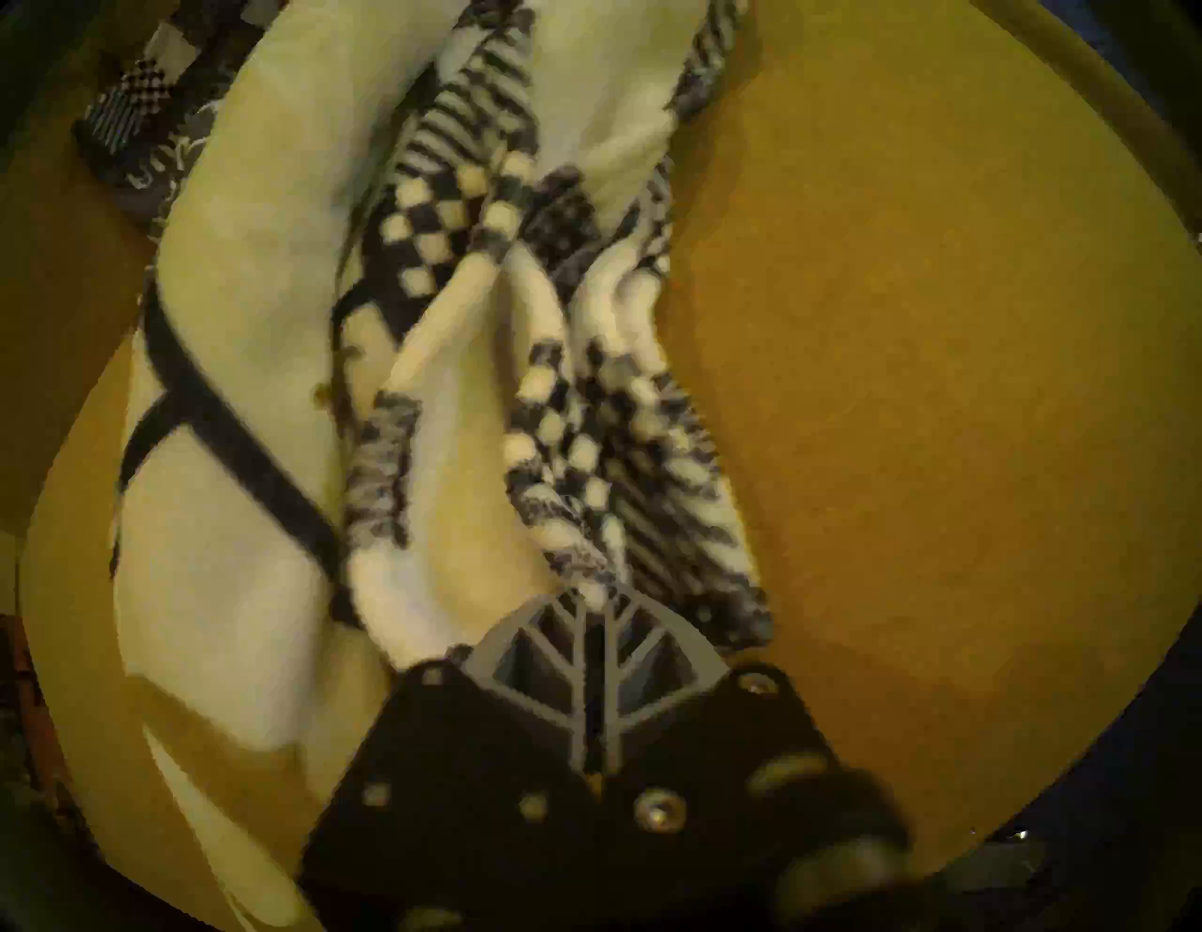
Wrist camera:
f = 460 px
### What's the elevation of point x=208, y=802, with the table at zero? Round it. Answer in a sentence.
Point x=208, y=802 is 9cm above the table.

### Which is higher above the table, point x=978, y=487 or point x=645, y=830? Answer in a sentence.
Of point x=978, y=487 and point x=645, y=830, point x=645, y=830 is higher.

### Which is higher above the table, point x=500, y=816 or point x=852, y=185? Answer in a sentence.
Of point x=500, y=816 and point x=852, y=185, point x=500, y=816 is higher.

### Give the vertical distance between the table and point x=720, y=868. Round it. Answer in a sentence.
Relative to the table, the height of point x=720, y=868 is 14cm.

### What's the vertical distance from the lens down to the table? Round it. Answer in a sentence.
The camera is 19cm above the table.

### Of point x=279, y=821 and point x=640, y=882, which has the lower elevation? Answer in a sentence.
Of point x=279, y=821 and point x=640, y=882, point x=279, y=821 is lower.

